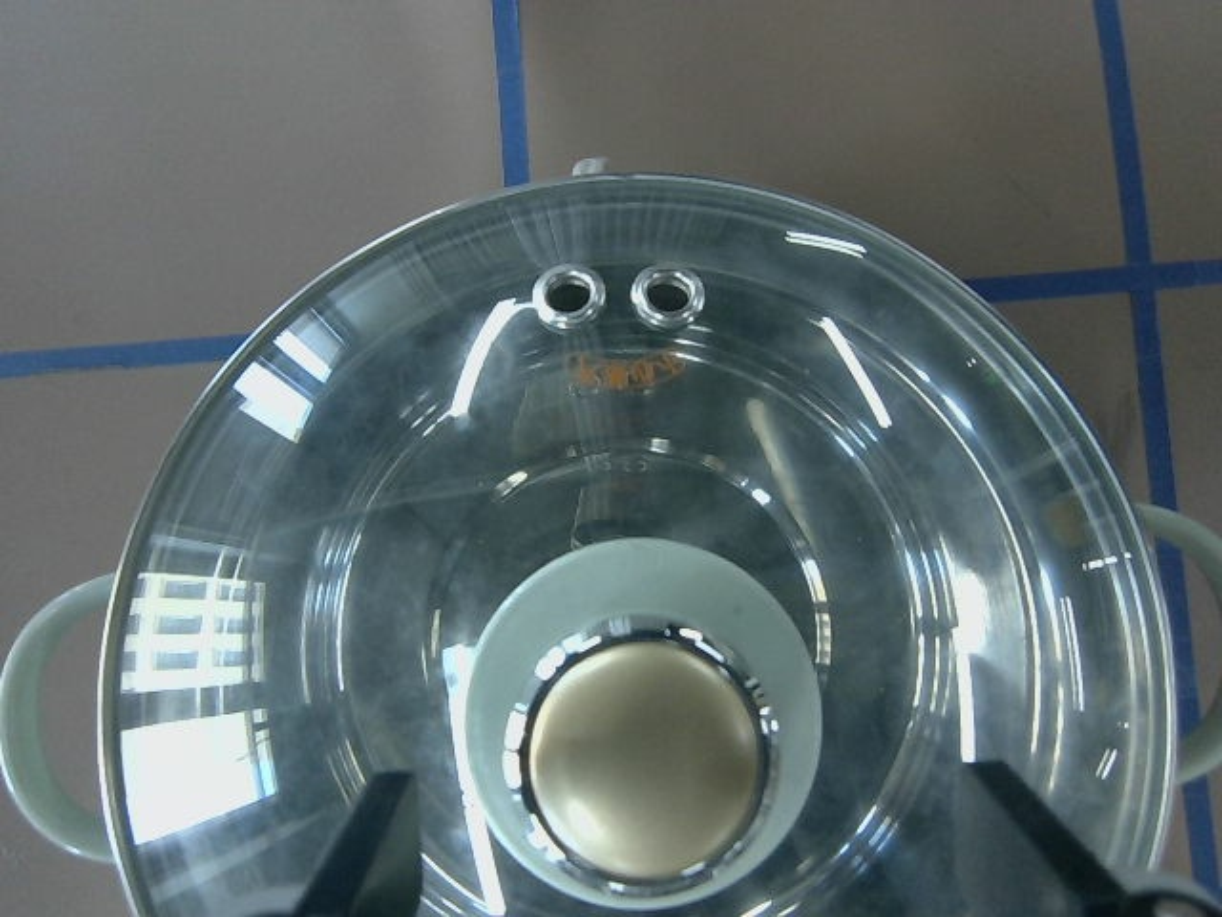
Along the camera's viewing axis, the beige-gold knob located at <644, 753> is 140 millimeters out.
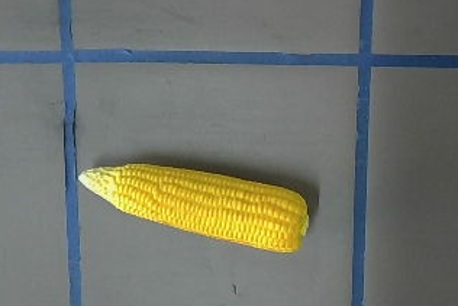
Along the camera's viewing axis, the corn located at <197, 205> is 507 millimeters out.
